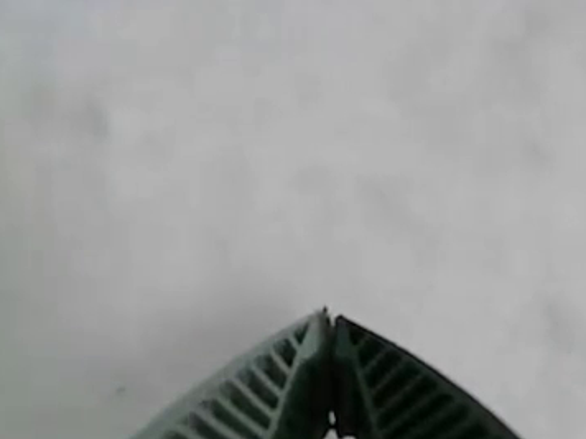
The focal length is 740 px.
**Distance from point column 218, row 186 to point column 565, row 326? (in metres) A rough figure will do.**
around 0.07 metres

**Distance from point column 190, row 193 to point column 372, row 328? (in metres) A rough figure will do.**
around 0.05 metres

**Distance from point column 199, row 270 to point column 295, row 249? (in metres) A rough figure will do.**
around 0.02 metres

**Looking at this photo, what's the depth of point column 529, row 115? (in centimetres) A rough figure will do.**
around 14 centimetres

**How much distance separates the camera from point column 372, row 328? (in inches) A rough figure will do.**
around 5 inches

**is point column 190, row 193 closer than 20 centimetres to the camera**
yep

